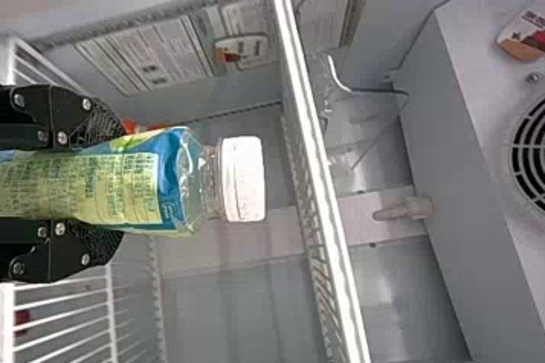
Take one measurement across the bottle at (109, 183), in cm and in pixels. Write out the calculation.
Real size ≈ 3.9 cm
Opposite edges: (109, 141), (109, 228)
Size in the image = 228 − 141 = 87 px
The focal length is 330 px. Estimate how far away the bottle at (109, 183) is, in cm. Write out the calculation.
Depth = focal length × real size ÷ size in the image = 330 × 3.9 ÷ 87 = 14.8 cm
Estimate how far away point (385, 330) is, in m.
0.53
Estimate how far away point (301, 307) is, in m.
0.57
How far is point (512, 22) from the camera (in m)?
0.36
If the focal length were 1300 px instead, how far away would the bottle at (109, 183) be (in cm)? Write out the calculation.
Depth = focal length × real size ÷ size in the image = 1300 × 3.9 ÷ 87 = 58.3 cm
